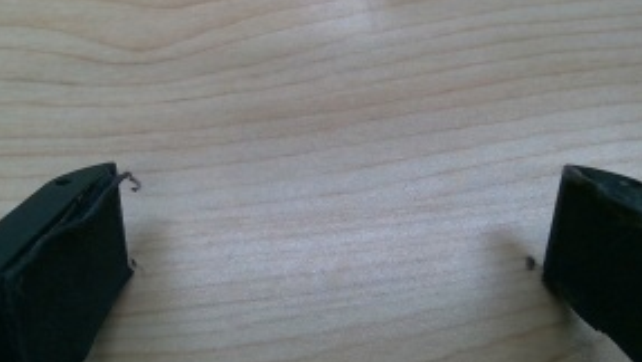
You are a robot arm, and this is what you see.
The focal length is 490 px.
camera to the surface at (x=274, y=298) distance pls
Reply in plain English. The camera is separated from the surface at (x=274, y=298) by 97 millimeters.
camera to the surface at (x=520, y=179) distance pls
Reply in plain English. The camera is separated from the surface at (x=520, y=179) by 111 millimeters.
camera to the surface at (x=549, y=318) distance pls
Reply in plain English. The camera is separated from the surface at (x=549, y=318) by 99 millimeters.
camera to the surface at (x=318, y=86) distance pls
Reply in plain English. The camera is separated from the surface at (x=318, y=86) by 119 millimeters.
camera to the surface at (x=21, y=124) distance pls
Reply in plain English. The camera is separated from the surface at (x=21, y=124) by 110 millimeters.
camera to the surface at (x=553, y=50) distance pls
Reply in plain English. The camera is separated from the surface at (x=553, y=50) by 128 millimeters.
